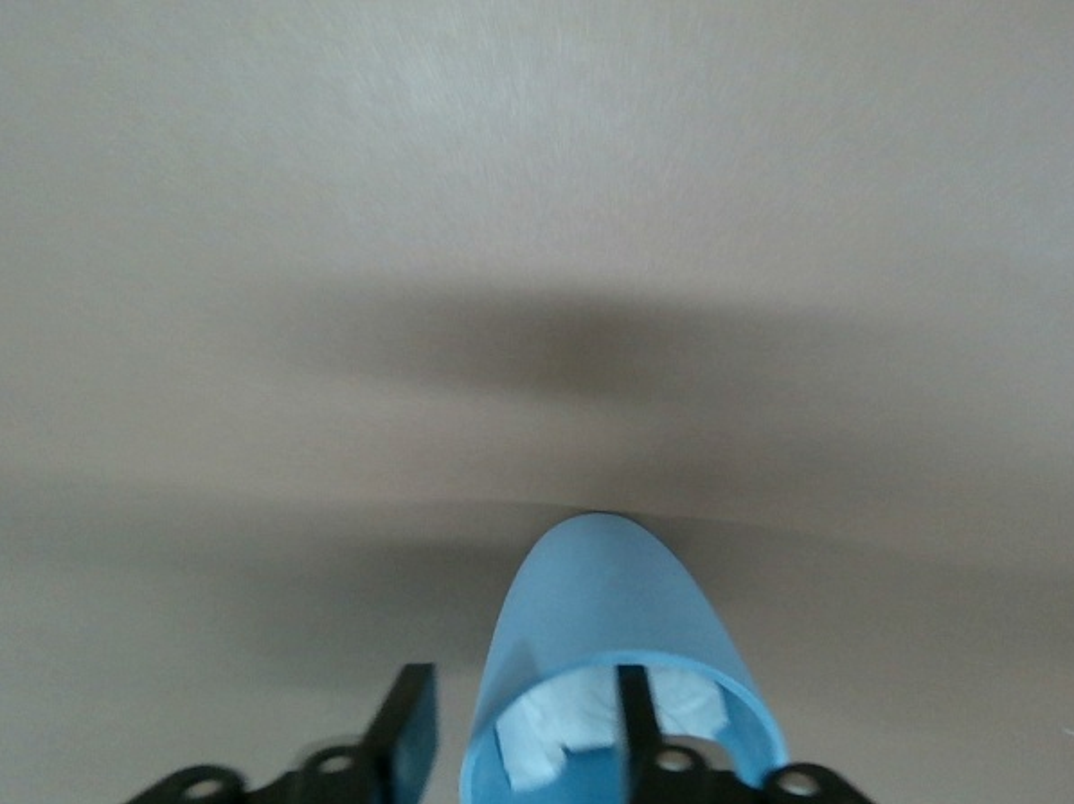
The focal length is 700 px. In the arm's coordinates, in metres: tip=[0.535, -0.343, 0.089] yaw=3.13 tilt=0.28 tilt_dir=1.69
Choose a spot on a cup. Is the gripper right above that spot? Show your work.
Cup: pixel (598, 603)
Spot straight below the gripper: (524, 636)
Offset right in the picture ≈ 0.020 m
Offset up in the picture ≈ 0.010 m
Picture right, in the arm's axes = (cos(yaw), sin(yaw)) = (cos(3.13), sin(3.13)) = (-1.000, 0.012)
Picture up, in the arm's axes = (-sin(yaw), cos(yaw)) = (-0.012, -1.000)
Move = offset right × picture right + offset up × picture up = 0.020 × (-1.000, 0.012) + 0.010 × (-0.012, -1.000) = (-0.020, -0.010) m
New position = tip + move = (0.535, -0.343) + (-0.020, -0.010) = (0.515, -0.353) m
Length of the move = √((-0.020)² + (-0.010)²) = 0.022 m
Lined up (within 0.02 m)? 0.022 ≥ 0.02, so no
